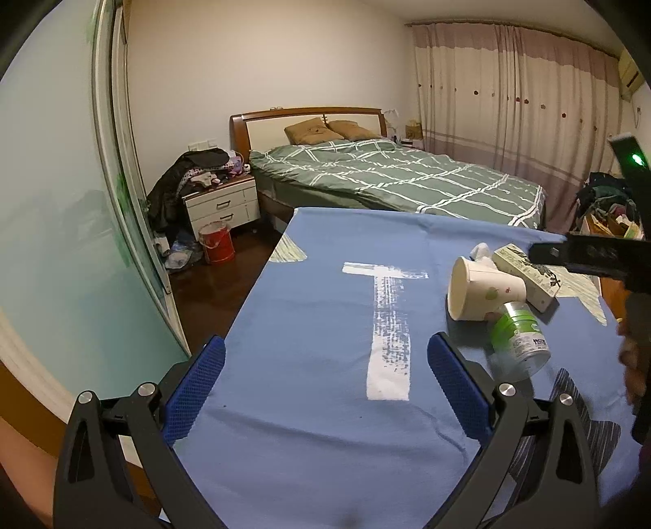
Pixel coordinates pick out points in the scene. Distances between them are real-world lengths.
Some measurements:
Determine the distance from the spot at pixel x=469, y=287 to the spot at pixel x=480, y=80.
about 3.37 meters
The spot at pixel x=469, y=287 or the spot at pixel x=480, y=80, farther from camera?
the spot at pixel x=480, y=80
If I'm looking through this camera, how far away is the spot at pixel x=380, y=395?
about 0.19 meters
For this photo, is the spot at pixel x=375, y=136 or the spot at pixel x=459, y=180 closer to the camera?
the spot at pixel x=459, y=180
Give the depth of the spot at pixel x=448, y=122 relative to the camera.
about 2.57 meters
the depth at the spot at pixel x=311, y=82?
about 2.07 meters
